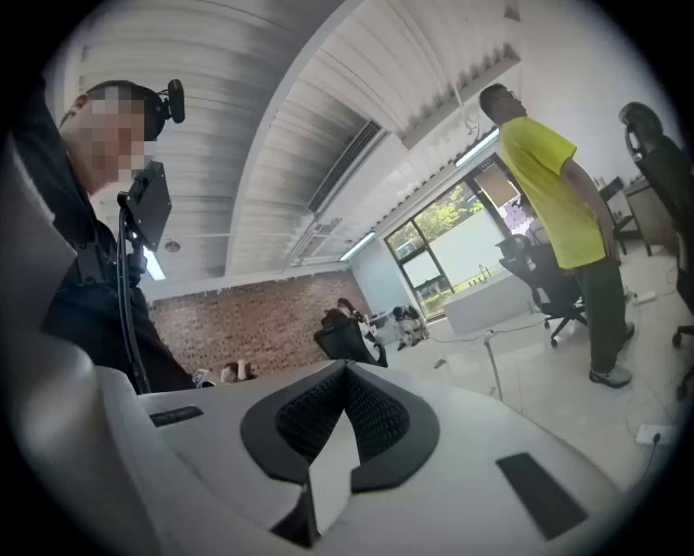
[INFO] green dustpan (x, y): Not in the image.
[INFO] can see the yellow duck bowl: No.
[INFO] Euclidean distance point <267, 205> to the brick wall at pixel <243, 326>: 3.27 m.
